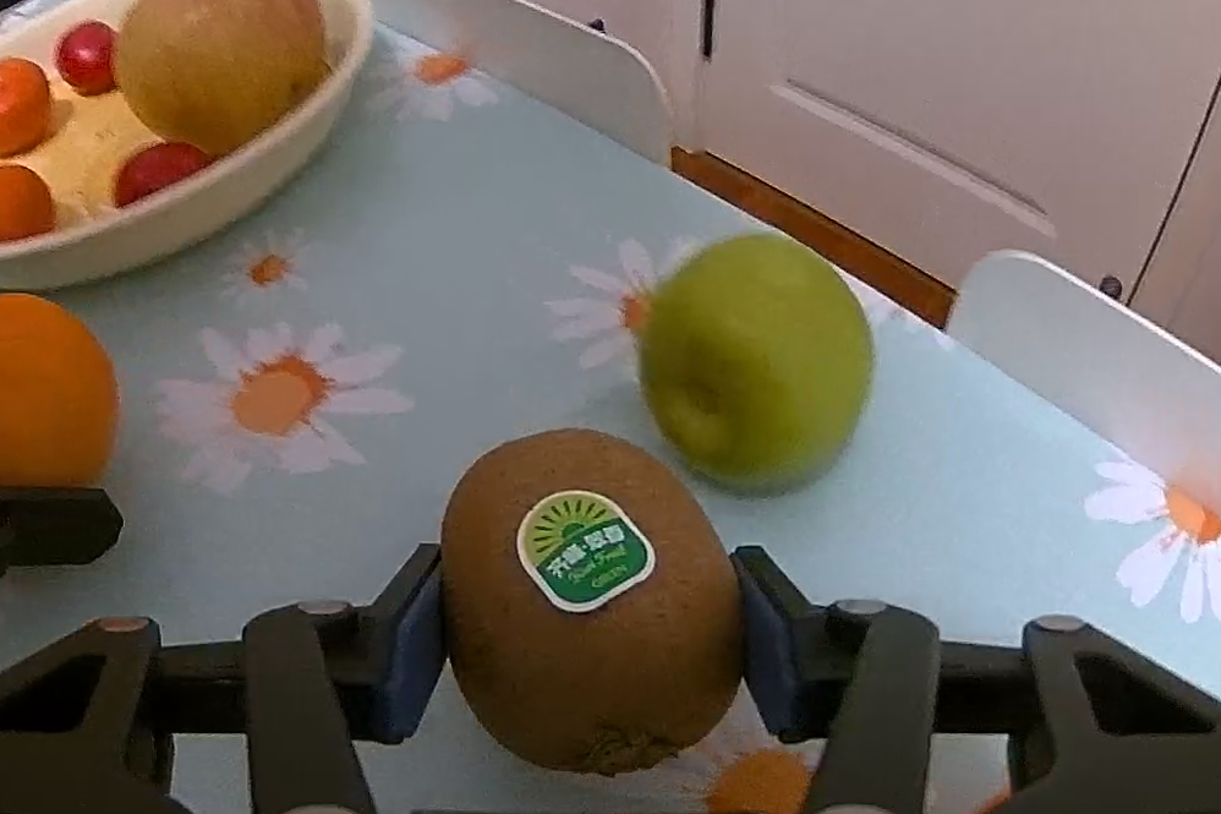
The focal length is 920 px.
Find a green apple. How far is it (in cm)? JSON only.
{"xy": [756, 362], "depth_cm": 17.5}
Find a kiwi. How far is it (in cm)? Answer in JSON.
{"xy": [591, 595], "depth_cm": 11.7}
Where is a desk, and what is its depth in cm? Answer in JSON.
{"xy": [450, 283], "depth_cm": 25.4}
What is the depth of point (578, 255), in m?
0.260
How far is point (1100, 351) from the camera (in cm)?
19.5
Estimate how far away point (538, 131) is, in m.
0.299
